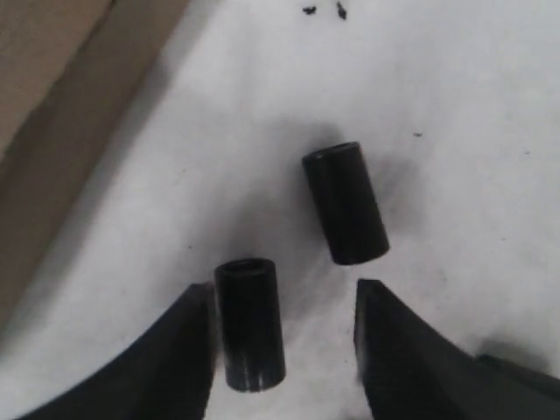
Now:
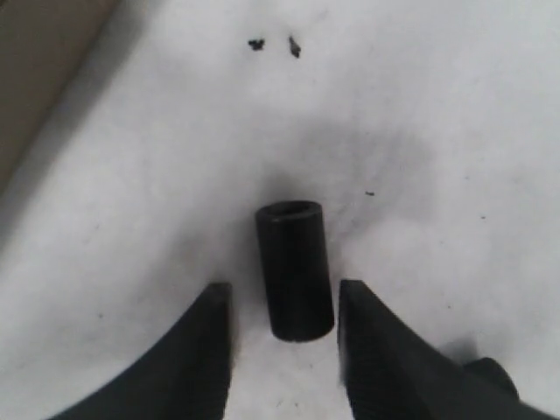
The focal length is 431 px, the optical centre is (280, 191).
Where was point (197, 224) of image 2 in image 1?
[284, 155]
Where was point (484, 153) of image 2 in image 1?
out of view
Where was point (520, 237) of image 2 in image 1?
out of view
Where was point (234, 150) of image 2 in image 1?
[318, 78]
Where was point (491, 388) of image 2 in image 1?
on the gripper
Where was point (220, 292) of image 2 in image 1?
on the gripper
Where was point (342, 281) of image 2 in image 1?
on the gripper
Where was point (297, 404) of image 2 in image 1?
hidden
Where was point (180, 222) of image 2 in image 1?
[268, 153]
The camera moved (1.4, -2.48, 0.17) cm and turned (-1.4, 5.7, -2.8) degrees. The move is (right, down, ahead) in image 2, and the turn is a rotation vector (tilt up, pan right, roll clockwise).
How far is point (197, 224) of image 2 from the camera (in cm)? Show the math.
In image 1: (284, 155)
Lens distortion: small
With the camera's turn undone = (284, 155) rotated by (1.4, -5.7, 2.8) degrees = (243, 143)
Parallax in y = 143 - 224 = -81 px
Pixels from centre = 143 - 191 = -48 px
Depth = (focal length * move down - pixels from centre * move ahead) / parallax = (431 * (-2.48) - (-48) * 0.17) / (-81) = (-1068.88 - (-8.16)) / (-81) = -1060.72 / (-81) = 13.1 cm
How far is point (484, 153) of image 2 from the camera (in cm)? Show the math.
In image 1: out of view, so can't triangulate
Depth: about 15.1 cm
